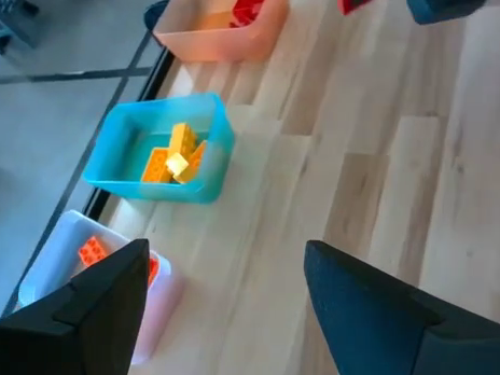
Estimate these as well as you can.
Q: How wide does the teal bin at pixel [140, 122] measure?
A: The teal bin at pixel [140, 122] is approximately 14 cm in width.
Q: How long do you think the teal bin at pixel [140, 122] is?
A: The length of the teal bin at pixel [140, 122] is about 19 cm.
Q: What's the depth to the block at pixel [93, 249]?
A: The block at pixel [93, 249] lies at roughly 47 cm from the camera.
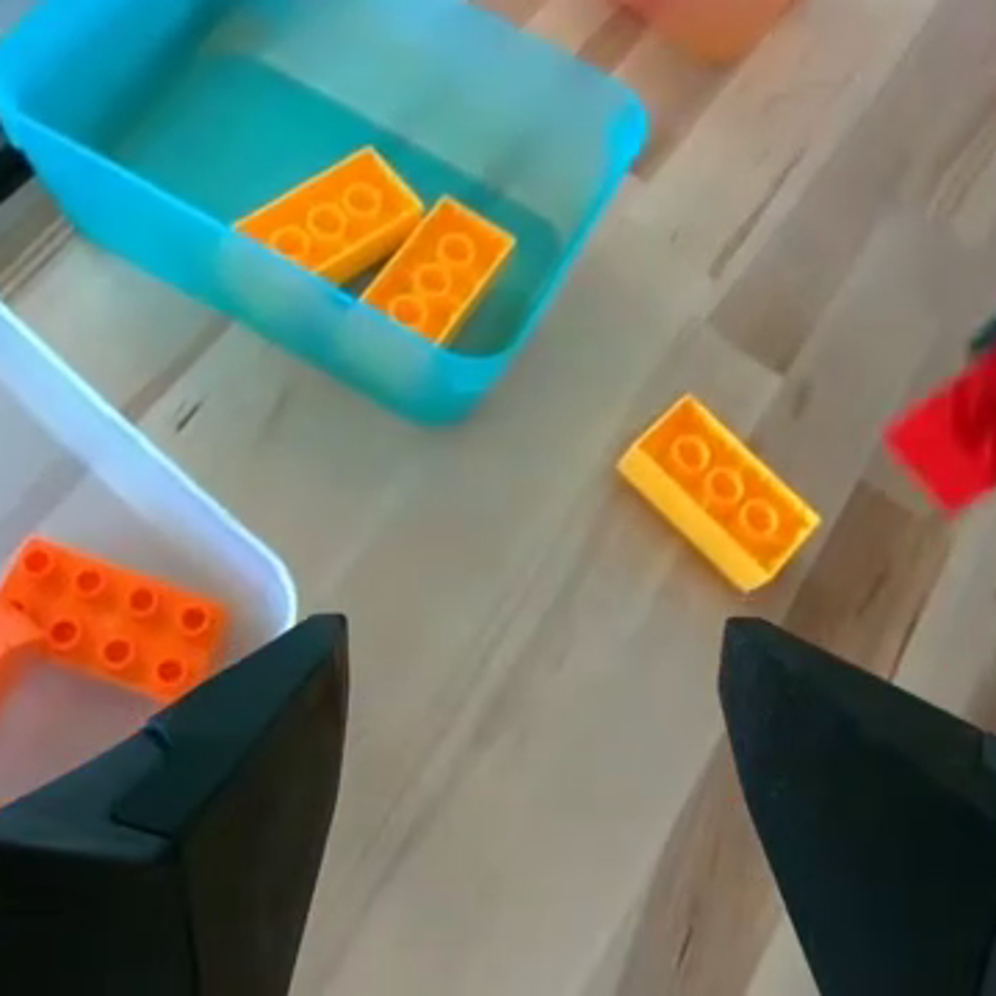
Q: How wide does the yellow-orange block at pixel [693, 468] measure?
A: The yellow-orange block at pixel [693, 468] is approximately 4 cm in width.
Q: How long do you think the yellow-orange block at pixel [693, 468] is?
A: The length of the yellow-orange block at pixel [693, 468] is about 7 cm.
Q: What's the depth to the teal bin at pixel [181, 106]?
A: The teal bin at pixel [181, 106] lies at roughly 35 cm from the camera.
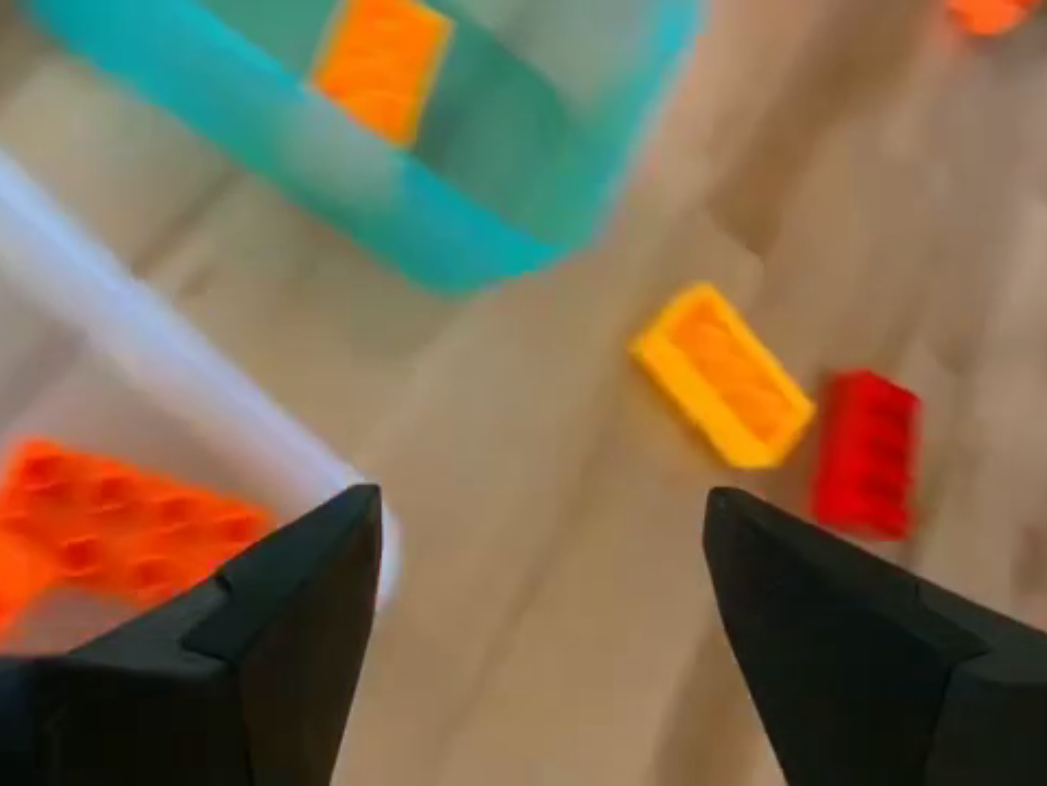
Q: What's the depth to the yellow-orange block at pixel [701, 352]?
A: The yellow-orange block at pixel [701, 352] lies at roughly 26 cm from the camera.
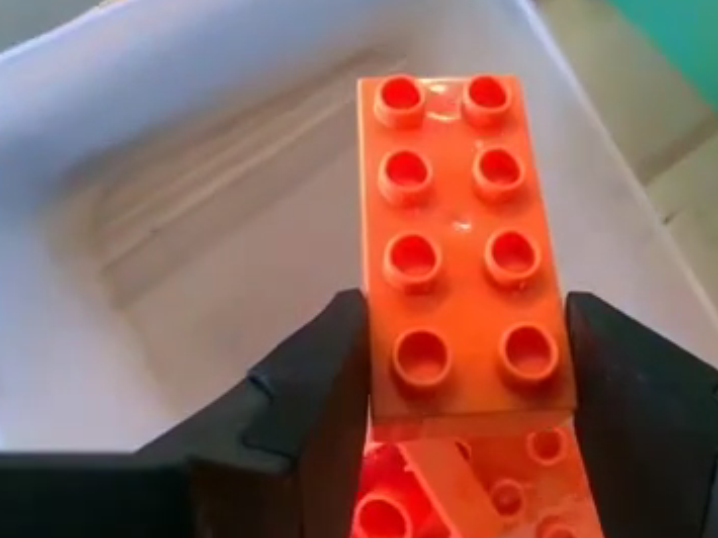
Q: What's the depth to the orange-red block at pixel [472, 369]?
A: The orange-red block at pixel [472, 369] lies at roughly 10 cm from the camera.
